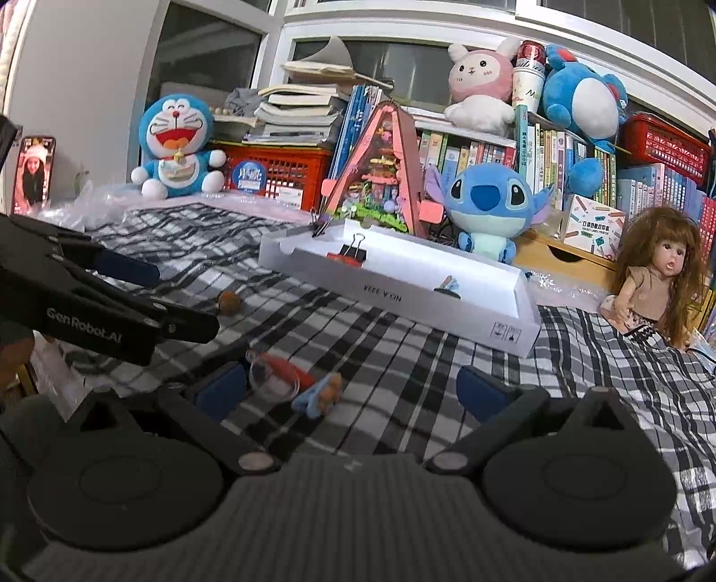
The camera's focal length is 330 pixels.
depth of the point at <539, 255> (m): 0.540
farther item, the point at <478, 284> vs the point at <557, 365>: point at <478, 284>
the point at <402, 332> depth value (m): 0.281
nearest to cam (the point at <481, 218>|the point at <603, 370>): point at <603, 370>
